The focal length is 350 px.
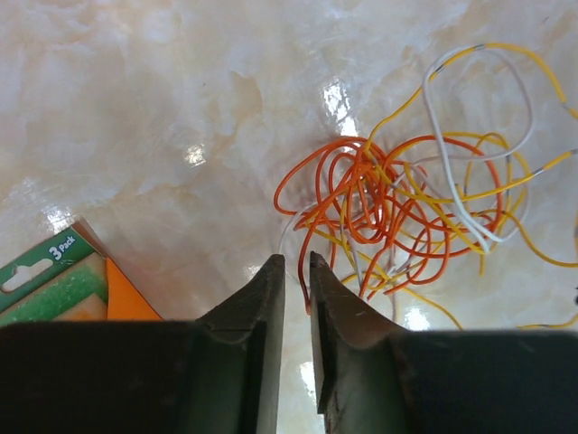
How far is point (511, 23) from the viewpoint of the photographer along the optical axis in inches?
6.58

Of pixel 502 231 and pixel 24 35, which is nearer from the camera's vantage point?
pixel 24 35

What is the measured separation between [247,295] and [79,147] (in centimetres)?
11.0

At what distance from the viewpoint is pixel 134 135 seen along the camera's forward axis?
0.15 m

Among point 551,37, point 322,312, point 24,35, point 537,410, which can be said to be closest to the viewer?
point 537,410

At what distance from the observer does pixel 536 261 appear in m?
0.21

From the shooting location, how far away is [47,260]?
0.16m

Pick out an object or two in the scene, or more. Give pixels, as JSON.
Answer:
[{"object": "cables", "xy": [397, 212]}]

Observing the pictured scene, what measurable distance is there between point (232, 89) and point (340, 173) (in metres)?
0.06

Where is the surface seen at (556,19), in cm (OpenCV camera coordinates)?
(12.8, -9.6, 17.0)

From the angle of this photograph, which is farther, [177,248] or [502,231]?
[502,231]

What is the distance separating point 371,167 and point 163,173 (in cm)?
9.7

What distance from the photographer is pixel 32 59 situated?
0.461ft

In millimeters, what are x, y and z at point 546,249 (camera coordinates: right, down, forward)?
(149, 19, 206)

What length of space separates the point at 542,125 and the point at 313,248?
0.449 feet

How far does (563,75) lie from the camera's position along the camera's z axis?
0.18 meters

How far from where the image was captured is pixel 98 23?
0.14 meters

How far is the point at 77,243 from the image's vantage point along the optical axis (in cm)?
15.8
